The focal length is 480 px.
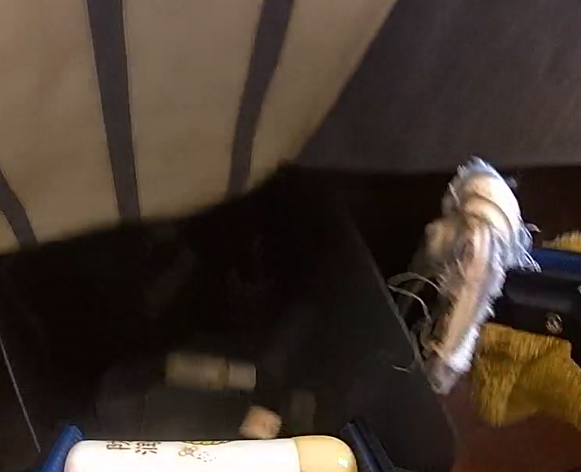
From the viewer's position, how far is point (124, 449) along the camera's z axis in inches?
3.66

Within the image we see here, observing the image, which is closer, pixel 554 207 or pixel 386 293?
pixel 386 293

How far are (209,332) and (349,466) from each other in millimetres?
344

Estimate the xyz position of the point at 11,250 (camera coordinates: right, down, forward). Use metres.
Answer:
(-0.139, 0.004, 0.213)

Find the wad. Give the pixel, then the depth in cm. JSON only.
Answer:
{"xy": [470, 265], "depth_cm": 11.3}

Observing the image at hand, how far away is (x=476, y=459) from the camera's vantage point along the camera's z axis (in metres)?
0.474

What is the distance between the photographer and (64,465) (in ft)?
0.288

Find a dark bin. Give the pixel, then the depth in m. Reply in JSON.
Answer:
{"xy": [400, 366], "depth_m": 0.257}

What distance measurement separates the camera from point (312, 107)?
0.206m

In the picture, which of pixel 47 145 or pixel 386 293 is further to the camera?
pixel 386 293

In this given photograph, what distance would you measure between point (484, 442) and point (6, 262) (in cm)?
50.9

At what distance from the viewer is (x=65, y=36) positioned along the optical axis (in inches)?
4.74

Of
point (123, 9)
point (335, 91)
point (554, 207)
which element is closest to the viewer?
point (123, 9)

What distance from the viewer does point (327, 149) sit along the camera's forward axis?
25.3 centimetres

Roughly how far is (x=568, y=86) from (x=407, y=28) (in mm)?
133

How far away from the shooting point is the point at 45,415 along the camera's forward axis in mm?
188

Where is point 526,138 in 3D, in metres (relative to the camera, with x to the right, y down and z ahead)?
(0.158, -0.069, 0.288)

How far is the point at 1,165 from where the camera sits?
156 mm

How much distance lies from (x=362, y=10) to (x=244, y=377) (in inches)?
13.31
